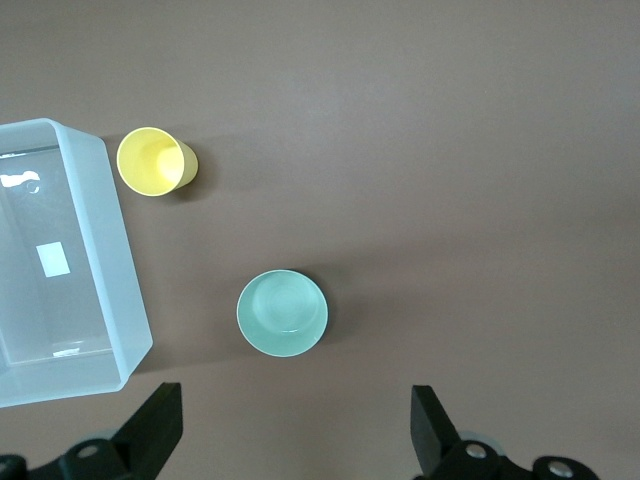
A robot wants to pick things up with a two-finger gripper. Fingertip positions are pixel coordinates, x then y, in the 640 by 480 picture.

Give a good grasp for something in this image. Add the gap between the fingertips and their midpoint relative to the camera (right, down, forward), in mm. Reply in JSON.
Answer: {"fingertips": [[280, 318], [288, 360]], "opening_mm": 66, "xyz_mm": [-55, 135, 550]}

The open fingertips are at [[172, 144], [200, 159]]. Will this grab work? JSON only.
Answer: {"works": true}

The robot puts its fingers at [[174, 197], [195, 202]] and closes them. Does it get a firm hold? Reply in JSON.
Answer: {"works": false, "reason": "finger_hits_object"}

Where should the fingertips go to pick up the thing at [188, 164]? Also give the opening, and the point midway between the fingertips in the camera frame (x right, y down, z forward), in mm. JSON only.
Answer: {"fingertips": [[179, 166], [199, 173]], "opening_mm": 27, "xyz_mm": [-167, -93, 482]}

